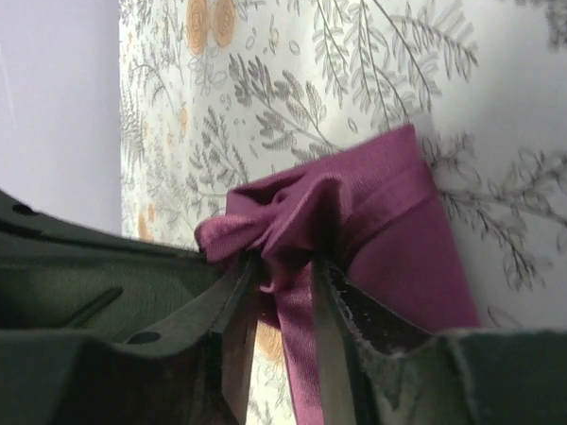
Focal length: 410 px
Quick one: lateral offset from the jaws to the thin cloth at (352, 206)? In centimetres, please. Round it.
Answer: right 2 cm
